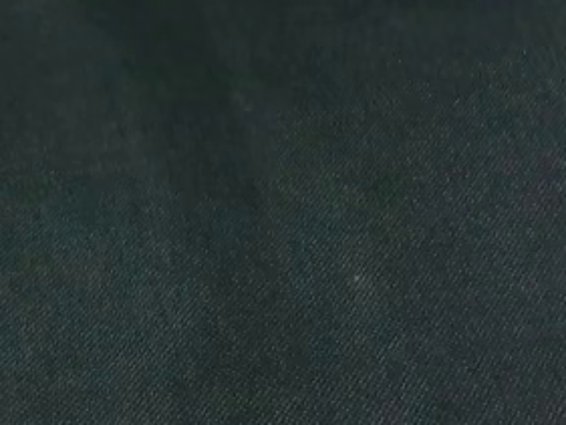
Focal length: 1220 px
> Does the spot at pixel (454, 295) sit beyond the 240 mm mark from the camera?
Yes.
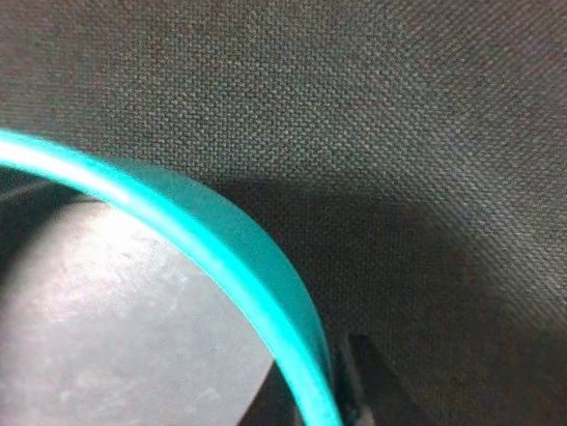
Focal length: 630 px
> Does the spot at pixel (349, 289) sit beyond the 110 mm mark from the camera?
Yes.
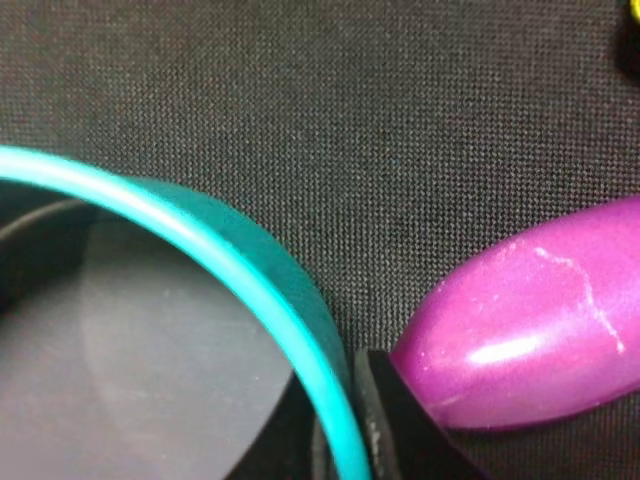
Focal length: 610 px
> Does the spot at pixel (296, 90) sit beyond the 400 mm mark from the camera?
No.
